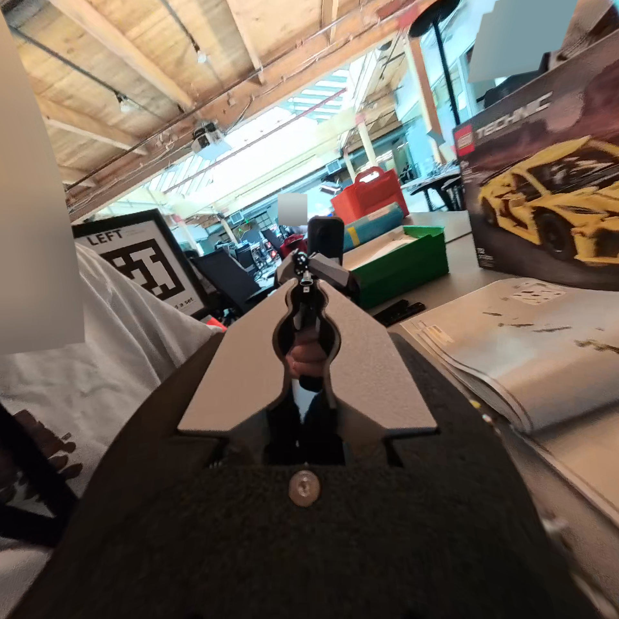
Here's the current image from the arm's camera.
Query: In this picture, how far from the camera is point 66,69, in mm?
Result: 2892 millimeters.
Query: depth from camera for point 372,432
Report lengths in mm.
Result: 64 millimeters.
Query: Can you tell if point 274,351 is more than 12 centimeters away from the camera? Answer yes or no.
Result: No.
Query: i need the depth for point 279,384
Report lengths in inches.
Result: 3.0 inches.
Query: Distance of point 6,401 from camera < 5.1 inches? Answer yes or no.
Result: No.
